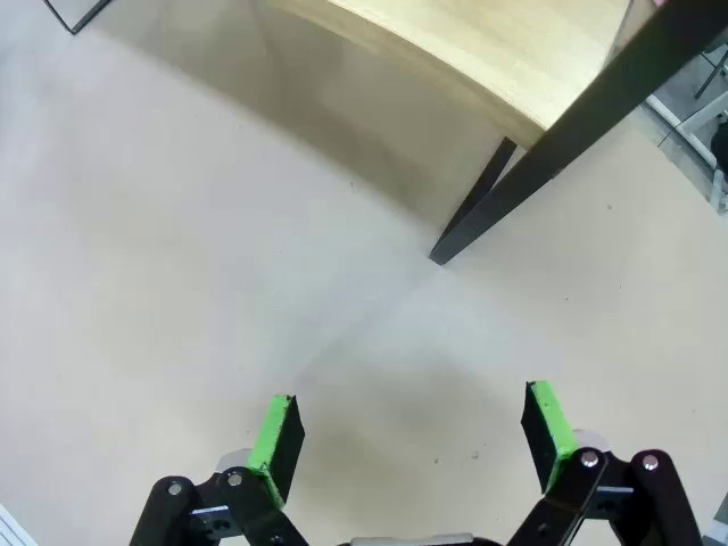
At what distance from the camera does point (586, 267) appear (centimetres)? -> 20.8 centimetres
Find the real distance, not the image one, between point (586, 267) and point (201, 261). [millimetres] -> 211 millimetres
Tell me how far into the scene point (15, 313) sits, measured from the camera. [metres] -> 0.205 metres
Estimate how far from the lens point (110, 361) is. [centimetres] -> 20.1 centimetres
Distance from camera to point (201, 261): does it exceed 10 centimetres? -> Yes
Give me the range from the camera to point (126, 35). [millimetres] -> 235 millimetres
